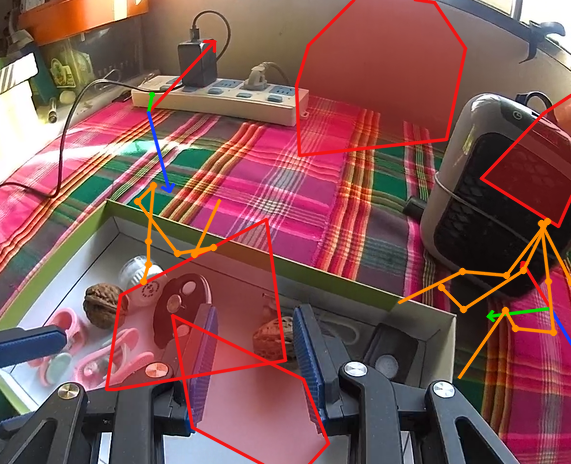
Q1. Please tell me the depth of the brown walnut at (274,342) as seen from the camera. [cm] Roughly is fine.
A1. 14 centimetres.

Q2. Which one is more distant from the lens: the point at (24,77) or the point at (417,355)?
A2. The point at (24,77).

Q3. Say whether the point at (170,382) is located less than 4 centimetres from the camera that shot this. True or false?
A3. False.

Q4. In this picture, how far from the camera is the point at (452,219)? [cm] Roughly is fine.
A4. 18 centimetres.

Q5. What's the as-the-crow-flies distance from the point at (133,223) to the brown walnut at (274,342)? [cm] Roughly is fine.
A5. 13 centimetres.

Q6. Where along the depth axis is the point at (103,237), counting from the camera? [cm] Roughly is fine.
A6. 19 centimetres.

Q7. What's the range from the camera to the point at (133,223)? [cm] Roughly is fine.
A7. 19 centimetres.

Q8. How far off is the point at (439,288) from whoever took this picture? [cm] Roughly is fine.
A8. 20 centimetres.

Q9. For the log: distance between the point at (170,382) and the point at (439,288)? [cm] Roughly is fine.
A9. 19 centimetres.

